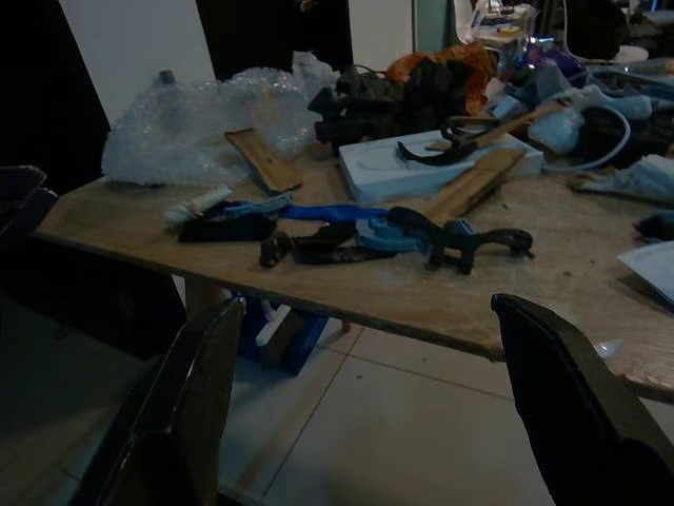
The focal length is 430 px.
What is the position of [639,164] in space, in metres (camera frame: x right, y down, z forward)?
(0.236, -0.062, 0.332)

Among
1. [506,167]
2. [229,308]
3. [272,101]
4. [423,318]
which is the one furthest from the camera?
[272,101]

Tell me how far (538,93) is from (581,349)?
1.629 feet

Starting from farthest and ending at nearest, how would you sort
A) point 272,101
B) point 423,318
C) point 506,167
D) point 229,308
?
1. point 272,101
2. point 506,167
3. point 423,318
4. point 229,308

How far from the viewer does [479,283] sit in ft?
0.90

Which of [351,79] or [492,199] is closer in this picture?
[492,199]

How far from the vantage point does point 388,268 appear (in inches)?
11.77

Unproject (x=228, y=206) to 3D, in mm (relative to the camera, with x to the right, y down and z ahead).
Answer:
(-103, -37, 405)

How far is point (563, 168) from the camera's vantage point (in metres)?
0.39

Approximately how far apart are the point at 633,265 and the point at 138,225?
0.41 metres

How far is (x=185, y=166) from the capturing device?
0.46m

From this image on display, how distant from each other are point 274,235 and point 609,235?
0.801ft

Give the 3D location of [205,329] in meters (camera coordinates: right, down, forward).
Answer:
(-0.026, 0.017, 0.086)

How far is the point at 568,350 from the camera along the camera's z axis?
0.08 meters

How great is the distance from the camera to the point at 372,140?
48.4 centimetres

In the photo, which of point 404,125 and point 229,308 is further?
point 404,125

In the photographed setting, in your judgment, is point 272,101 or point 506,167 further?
point 272,101

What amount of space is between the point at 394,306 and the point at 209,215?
214 millimetres

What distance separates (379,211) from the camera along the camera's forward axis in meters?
0.35

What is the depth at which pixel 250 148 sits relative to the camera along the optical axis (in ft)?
1.63

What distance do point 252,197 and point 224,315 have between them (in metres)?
0.35

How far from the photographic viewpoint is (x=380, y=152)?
1.465 feet

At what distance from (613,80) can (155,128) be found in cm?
51.2
